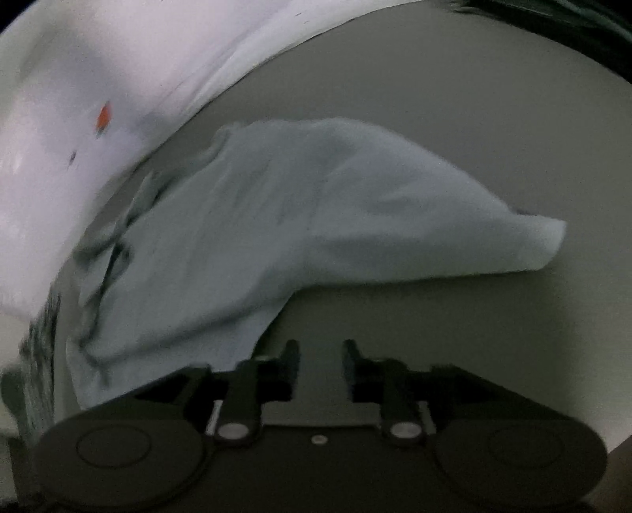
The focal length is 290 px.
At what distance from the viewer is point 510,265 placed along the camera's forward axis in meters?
0.139

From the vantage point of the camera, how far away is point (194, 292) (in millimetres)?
236

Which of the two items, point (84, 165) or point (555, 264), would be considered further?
point (84, 165)

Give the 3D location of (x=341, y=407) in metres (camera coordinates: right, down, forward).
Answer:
(0.013, 0.079, 0.155)

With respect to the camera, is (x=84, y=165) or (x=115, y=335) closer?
(x=115, y=335)

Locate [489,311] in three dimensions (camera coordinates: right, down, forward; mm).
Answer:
(94, 23, 141)

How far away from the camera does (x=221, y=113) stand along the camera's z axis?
415mm

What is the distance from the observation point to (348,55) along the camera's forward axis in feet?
1.079

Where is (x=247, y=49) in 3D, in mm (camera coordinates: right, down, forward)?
(-134, -412, 418)

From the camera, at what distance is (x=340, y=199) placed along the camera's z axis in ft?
0.664

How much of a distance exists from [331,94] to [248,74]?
0.284 meters

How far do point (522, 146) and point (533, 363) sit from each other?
155 mm

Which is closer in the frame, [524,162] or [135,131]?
[524,162]

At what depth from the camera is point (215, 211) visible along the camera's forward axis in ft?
0.909

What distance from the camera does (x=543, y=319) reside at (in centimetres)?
12.3

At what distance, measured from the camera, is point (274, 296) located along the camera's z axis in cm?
20.9

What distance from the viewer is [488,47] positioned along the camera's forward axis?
0.224m

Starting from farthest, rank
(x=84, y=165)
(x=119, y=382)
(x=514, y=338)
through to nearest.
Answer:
(x=84, y=165)
(x=119, y=382)
(x=514, y=338)

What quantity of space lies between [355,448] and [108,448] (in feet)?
0.167

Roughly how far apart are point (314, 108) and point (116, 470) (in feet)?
1.119

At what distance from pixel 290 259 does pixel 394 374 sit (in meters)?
0.135

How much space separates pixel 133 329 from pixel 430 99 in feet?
1.244

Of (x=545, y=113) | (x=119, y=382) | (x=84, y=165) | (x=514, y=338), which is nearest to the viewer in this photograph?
(x=514, y=338)
